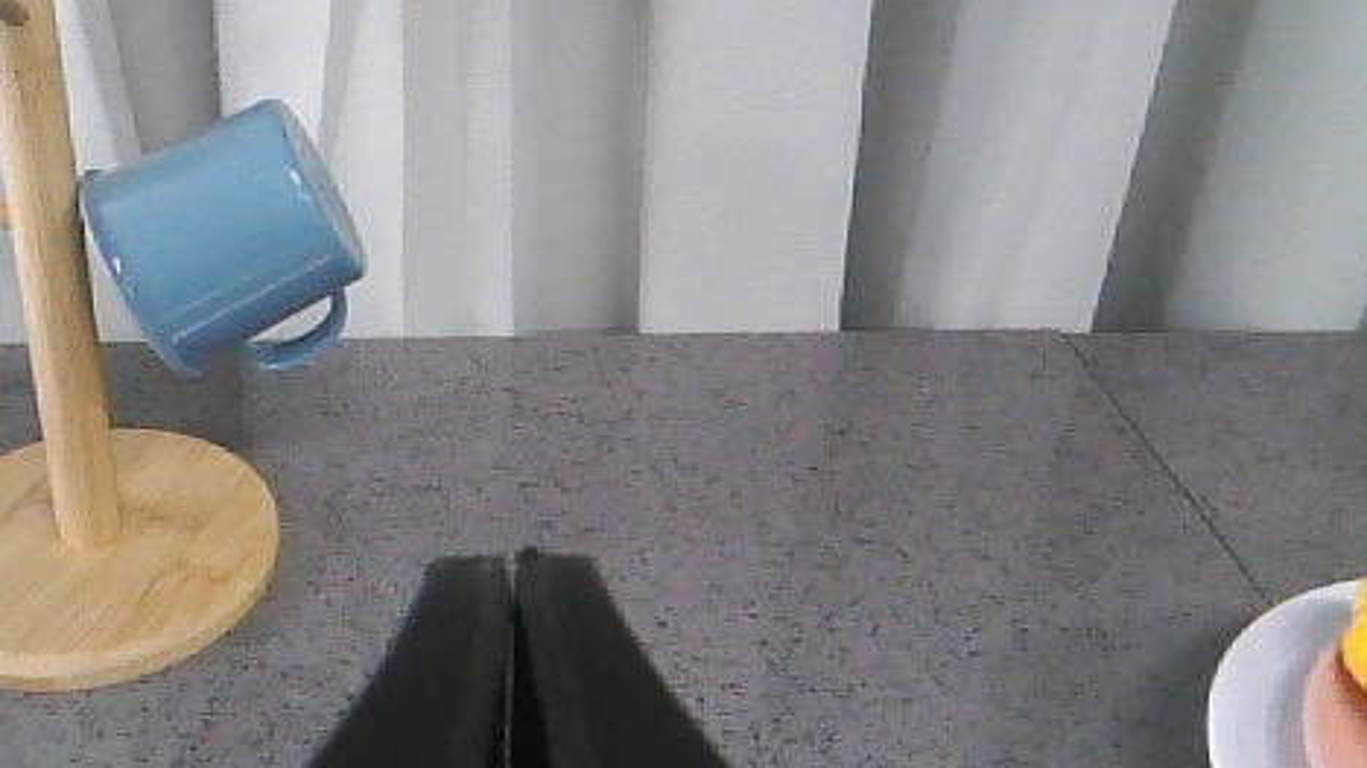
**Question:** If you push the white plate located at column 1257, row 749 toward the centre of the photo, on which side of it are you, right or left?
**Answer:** Right

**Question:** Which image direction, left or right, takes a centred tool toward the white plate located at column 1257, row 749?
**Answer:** Right

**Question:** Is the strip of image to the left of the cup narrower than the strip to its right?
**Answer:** Yes

